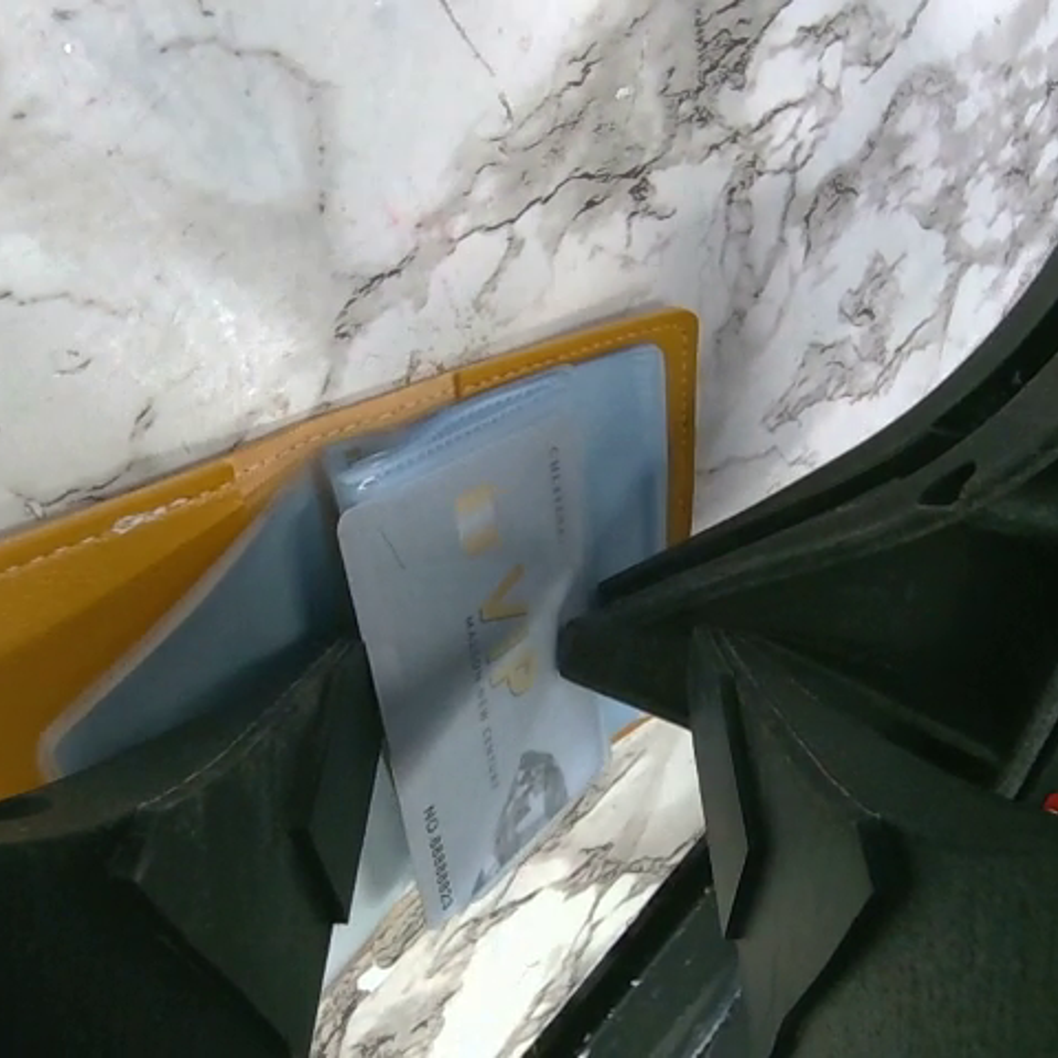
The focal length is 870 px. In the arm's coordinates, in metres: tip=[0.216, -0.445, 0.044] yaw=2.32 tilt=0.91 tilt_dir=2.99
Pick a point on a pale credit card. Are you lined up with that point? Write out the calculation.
Pale credit card: pixel (463, 560)
Going straight down, the gripper lands at: (492, 627)
Offset right in the picture ≈ -0.005 m
Offset up in the picture ≈ 0.015 m
Picture right, in the arm's axes = (cos(yaw), sin(yaw)) = (cos(2.32), sin(2.32)) = (-0.681, 0.732)
Picture up, in the arm's axes = (-sin(yaw), cos(yaw)) = (-0.732, -0.681)
Move = offset right * picture right + offset up * picture up = -0.005 * (-0.681, 0.732) + 0.015 * (-0.732, -0.681) = (-0.008, -0.014) m
Goal = tip + move = (0.216, -0.445) + (-0.008, -0.014) = (0.208, -0.459) m
Length of the move = sqrt((-0.008)^2 + (-0.014)^2) = 0.016 m
Lined up (within 0.02 m)? 0.016 < 0.02, so yes
